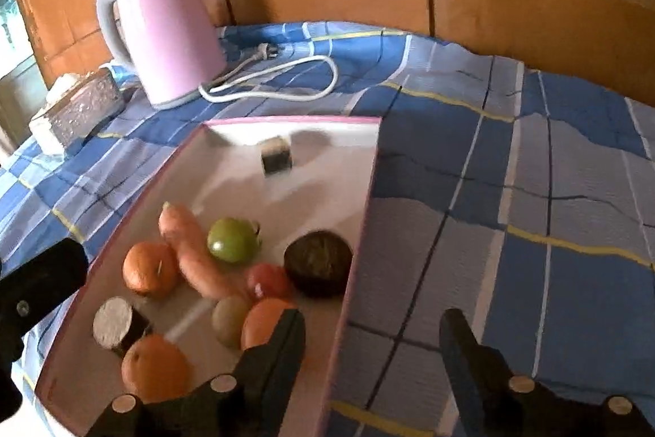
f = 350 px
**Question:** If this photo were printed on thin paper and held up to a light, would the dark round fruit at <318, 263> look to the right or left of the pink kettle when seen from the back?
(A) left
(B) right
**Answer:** (A)

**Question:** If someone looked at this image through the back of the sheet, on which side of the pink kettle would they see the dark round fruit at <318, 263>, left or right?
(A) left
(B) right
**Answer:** (A)

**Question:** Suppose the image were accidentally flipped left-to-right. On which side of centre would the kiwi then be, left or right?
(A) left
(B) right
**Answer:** (B)

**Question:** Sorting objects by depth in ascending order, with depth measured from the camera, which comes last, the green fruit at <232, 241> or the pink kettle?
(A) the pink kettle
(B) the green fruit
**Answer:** (A)

